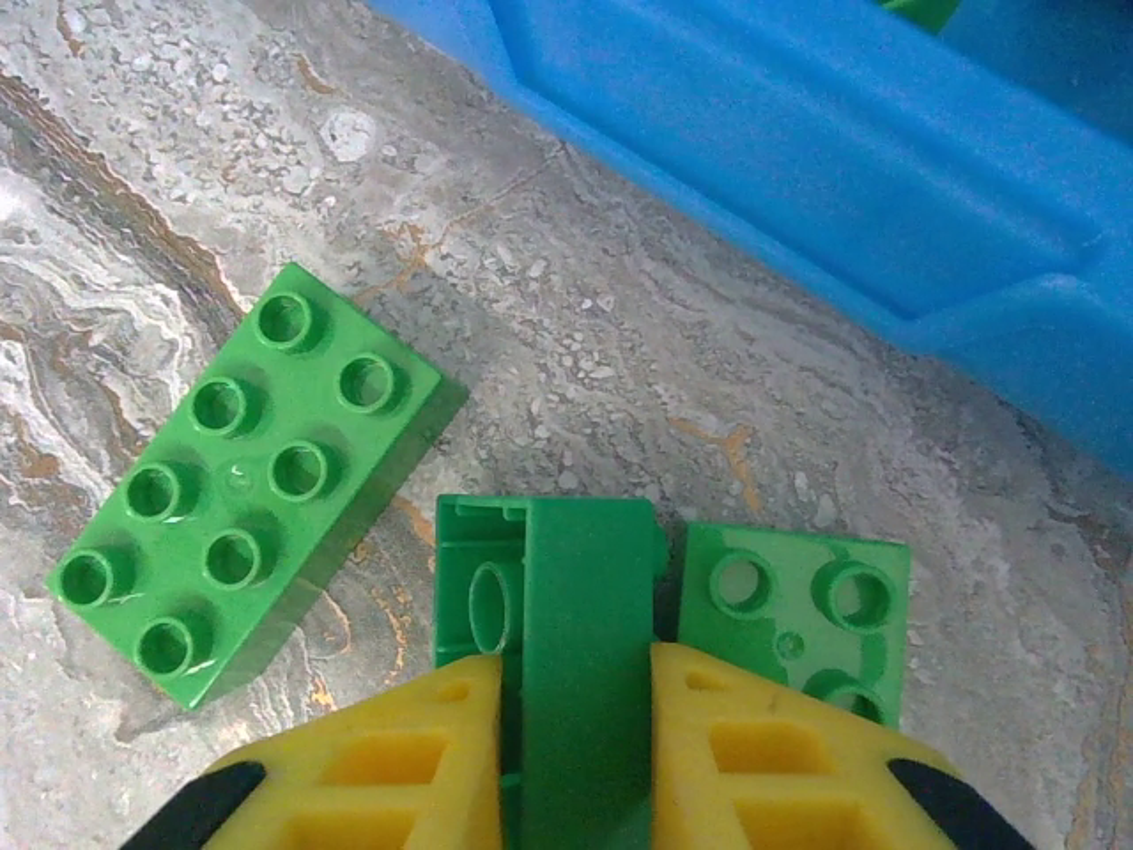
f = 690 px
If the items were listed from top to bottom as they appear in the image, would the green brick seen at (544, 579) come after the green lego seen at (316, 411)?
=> yes
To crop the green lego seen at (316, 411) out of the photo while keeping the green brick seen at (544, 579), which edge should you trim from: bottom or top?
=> top
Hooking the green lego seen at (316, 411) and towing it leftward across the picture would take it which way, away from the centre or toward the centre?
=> away from the centre
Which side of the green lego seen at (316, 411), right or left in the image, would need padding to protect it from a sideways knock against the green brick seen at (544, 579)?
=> right
